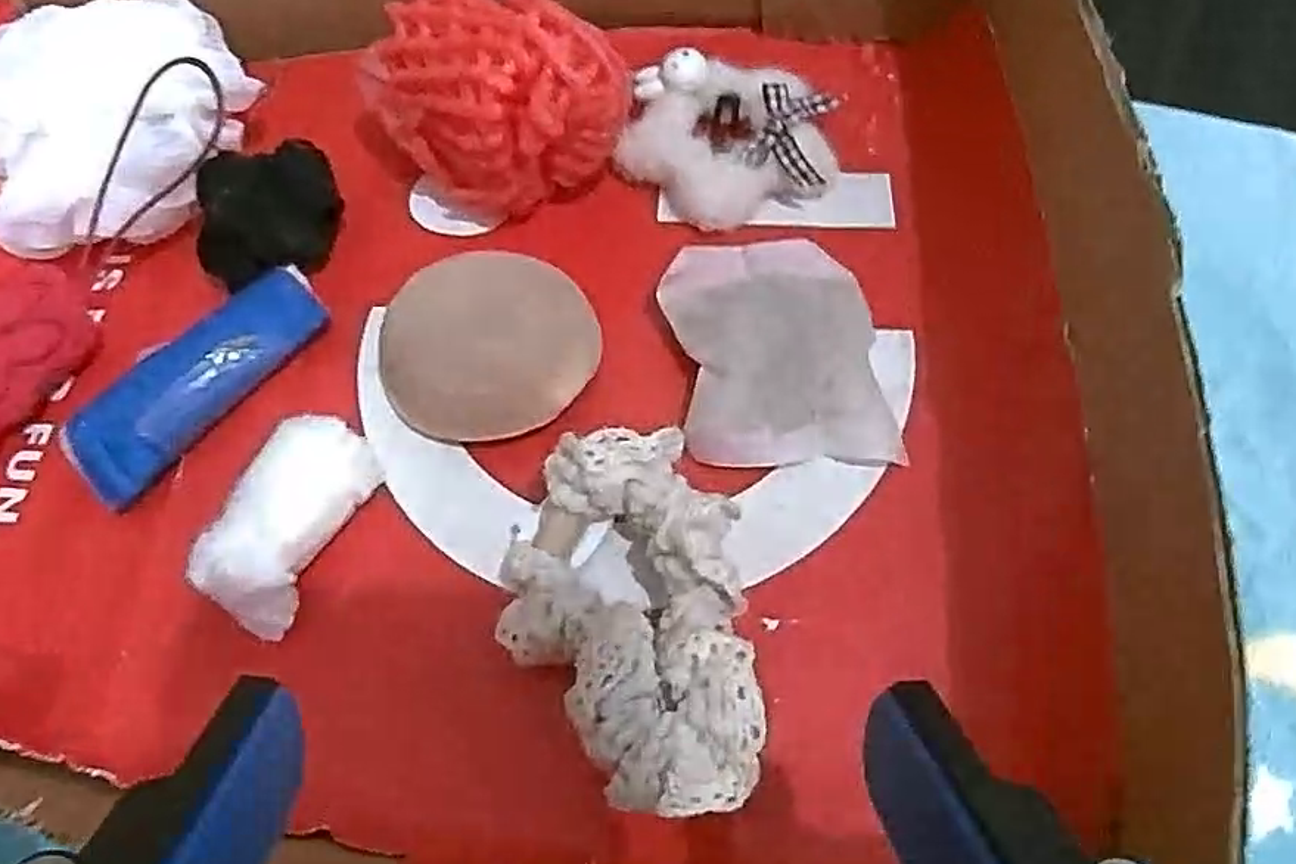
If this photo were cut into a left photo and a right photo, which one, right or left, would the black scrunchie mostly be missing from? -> right
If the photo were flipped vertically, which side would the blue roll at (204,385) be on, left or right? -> left
